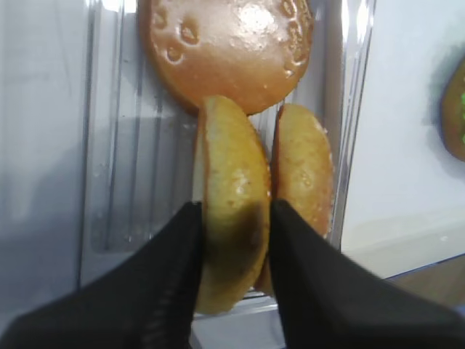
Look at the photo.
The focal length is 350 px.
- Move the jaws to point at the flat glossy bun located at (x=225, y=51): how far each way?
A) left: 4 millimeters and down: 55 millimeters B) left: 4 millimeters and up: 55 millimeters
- B)
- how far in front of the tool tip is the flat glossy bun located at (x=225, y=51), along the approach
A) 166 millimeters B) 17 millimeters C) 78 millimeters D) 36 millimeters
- C)
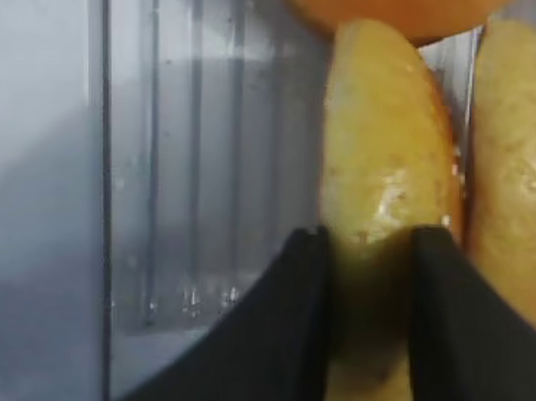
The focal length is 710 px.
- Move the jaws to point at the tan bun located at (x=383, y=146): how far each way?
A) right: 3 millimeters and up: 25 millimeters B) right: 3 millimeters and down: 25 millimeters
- A)
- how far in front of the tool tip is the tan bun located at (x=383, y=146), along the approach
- 11 millimeters
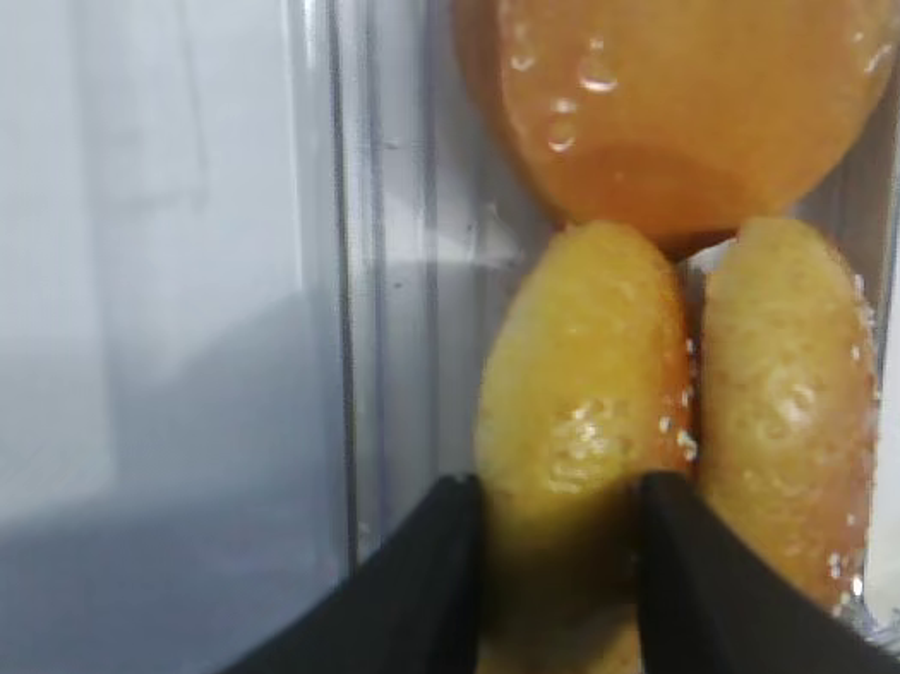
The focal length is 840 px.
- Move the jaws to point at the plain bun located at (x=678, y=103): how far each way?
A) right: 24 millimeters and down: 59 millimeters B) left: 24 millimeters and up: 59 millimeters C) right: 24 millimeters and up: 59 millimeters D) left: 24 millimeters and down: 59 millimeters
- C)
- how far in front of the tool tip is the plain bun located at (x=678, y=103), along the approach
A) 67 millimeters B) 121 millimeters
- A)
